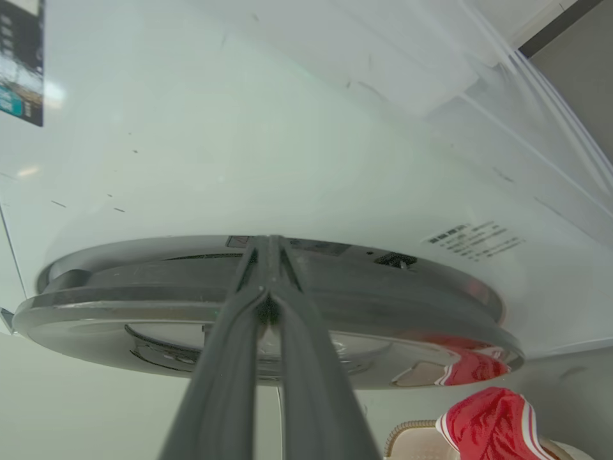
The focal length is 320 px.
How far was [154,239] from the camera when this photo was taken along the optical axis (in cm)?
17.9

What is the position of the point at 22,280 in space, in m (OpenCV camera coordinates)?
(-0.229, 0.041, 0.224)

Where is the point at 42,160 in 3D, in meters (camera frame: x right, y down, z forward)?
(-0.118, -0.031, 0.125)

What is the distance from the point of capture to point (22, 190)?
0.142 metres

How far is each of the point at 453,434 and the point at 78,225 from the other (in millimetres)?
558

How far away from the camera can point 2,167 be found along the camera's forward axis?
0.130m

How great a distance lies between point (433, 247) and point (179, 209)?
0.486ft

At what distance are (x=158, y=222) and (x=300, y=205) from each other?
80 millimetres

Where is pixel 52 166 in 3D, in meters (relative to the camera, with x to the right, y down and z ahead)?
(-0.117, -0.029, 0.129)

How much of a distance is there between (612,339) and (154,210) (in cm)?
56.8

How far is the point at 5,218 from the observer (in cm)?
16.0

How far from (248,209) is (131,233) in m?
0.075

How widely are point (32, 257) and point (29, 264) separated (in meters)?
0.014

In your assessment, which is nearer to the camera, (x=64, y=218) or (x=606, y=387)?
(x=64, y=218)

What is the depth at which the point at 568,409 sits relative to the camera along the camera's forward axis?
53.0 cm

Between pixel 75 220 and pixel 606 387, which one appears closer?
pixel 75 220

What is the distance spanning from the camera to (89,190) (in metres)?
0.145

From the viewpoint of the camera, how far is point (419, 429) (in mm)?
554

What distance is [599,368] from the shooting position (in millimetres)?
517

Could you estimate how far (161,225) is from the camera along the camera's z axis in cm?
17.0

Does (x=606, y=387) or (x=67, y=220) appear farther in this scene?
(x=606, y=387)
